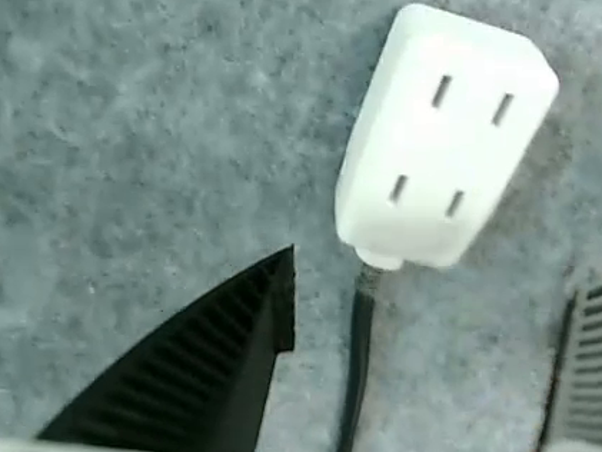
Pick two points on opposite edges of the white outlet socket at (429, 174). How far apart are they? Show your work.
Real size ~ 5.8 cm
Edges: (393, 270), (488, 24)
Apparent size = sqrt((488 - 393)**2 + (270 - 24)**2) = 264 px
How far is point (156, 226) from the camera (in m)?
0.15
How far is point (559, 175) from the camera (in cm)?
14.8
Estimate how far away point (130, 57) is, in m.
0.13
